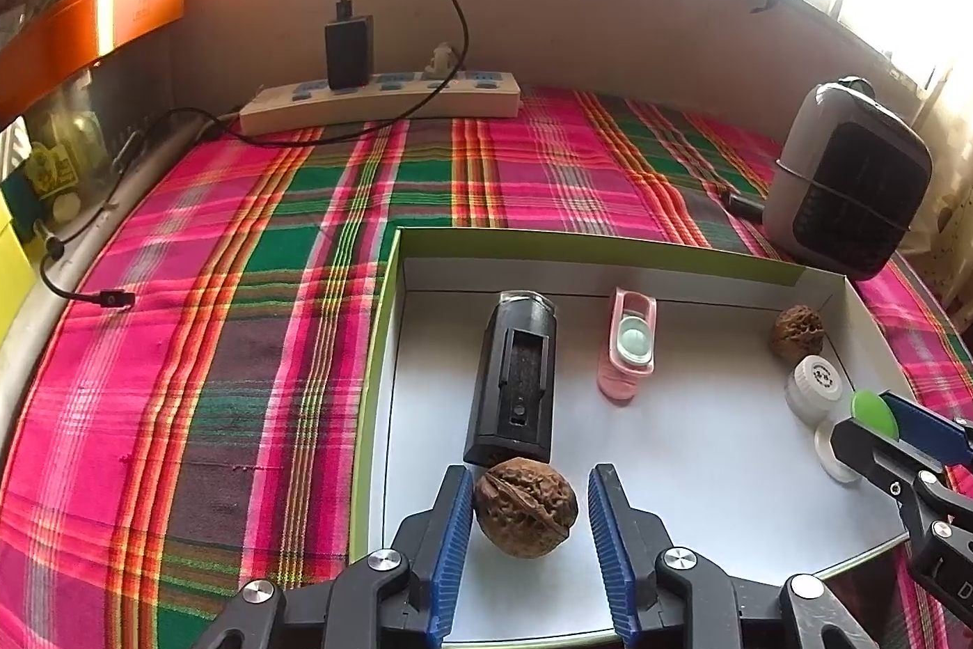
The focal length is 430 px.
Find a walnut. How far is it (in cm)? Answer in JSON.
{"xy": [527, 509], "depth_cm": 11.1}
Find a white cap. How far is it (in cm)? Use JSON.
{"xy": [813, 389], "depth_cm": 16.2}
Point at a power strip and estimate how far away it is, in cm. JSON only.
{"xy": [473, 94], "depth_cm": 30.5}
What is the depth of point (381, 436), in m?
0.13
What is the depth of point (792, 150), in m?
0.21
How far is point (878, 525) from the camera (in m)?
0.14
